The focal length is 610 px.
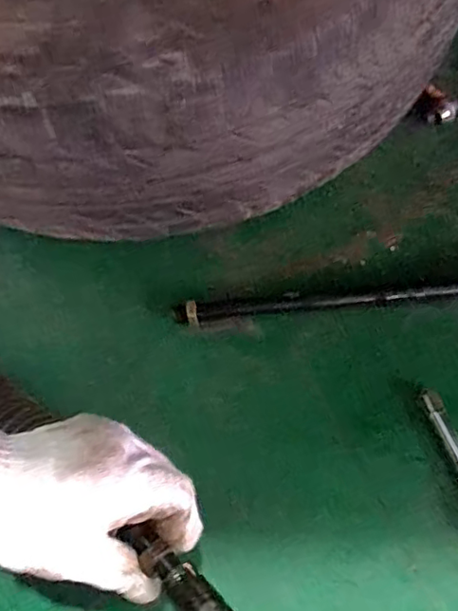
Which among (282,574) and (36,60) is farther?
(282,574)

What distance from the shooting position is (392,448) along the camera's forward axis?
1.514 feet

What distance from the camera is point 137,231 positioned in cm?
49.1

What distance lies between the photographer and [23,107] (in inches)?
14.43

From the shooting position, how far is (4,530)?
315mm

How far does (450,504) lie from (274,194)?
27.2cm

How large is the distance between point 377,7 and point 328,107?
2.55 inches

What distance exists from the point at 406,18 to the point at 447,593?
397mm

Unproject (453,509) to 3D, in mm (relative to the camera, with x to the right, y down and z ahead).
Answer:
(169, 153, 435)

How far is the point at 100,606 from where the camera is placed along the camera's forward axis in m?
0.447

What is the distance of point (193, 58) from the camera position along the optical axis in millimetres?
358

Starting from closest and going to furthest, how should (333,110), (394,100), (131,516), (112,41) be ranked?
(131,516) → (112,41) → (333,110) → (394,100)

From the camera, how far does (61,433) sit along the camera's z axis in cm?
34.6

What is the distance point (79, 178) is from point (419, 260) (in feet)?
0.915

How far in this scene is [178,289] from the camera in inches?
20.47

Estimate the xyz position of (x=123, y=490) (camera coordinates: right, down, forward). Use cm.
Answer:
(-5.5, 9.7, 31.7)

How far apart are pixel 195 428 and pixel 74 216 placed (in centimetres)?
18.8

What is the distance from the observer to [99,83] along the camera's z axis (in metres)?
0.357

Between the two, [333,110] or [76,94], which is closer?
[76,94]

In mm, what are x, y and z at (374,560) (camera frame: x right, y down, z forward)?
(109, 192, 437)

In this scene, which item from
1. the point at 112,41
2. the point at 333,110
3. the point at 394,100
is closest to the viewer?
the point at 112,41

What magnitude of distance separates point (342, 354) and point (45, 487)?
0.266 metres

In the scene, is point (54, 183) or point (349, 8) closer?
point (349, 8)
